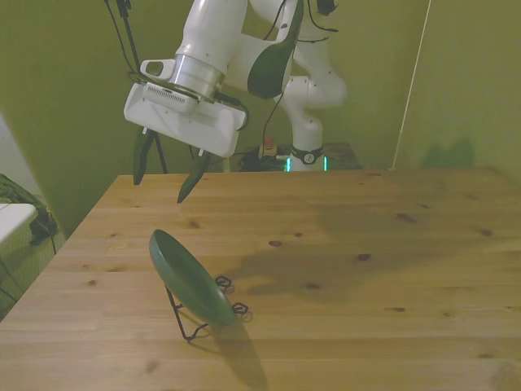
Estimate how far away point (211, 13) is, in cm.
47.4
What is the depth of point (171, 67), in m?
0.493
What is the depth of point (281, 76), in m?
0.558
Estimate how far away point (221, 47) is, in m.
0.493
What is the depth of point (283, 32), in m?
0.594
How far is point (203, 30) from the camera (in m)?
0.477
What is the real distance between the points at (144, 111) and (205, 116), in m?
0.107
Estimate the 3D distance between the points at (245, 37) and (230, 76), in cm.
7.0
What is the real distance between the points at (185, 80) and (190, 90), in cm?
1.9
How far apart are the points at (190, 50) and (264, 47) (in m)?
0.137
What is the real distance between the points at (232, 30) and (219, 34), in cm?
2.5
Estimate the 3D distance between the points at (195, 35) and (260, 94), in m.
0.150
